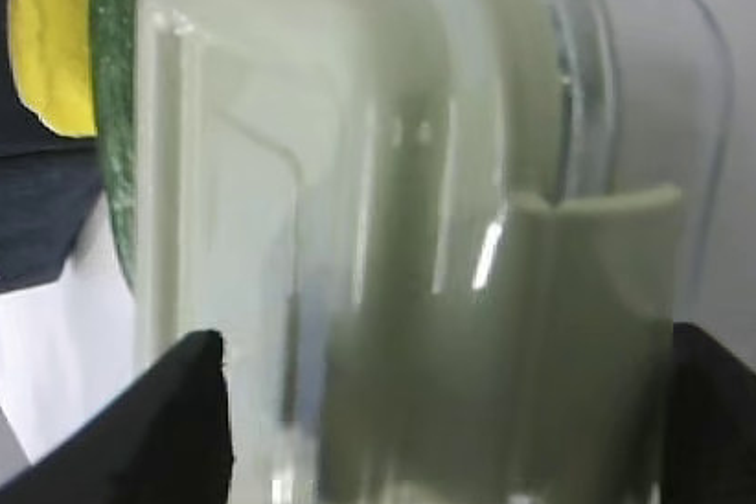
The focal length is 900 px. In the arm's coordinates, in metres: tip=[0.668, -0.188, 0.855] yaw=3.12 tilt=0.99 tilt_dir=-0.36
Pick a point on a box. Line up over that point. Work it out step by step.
Box: at (401, 251)
Where the gripper would land: (433, 371)
Gap right in the image ≈ 0.013 m, ignoring height (the point only appears left of the landing spot because of the viewpoint)
Gap up in the image ≈ 0.021 m
Image right, in the arm's axes = (cos(yaw), sin(yaw)) = (cos(3.12), sin(3.12)) = (-1.000, 0.022)
Image up, in the arm's axes = (-sin(yaw), cos(yaw)) = (-0.022, -1.000)
Move = gap right × image right + gap up × image up = 0.013 × (-1.000, 0.022) + 0.021 × (-0.022, -1.000) = (-0.013, -0.021) m
New position = tip + move = (0.668, -0.188) + (-0.013, -0.021) = (0.655, -0.209) m
Distance to move = √((-0.013)² + (-0.021)²) = 0.025 m
Lined up already (within 0.02 m)? 0.025 ≥ 0.02, so no
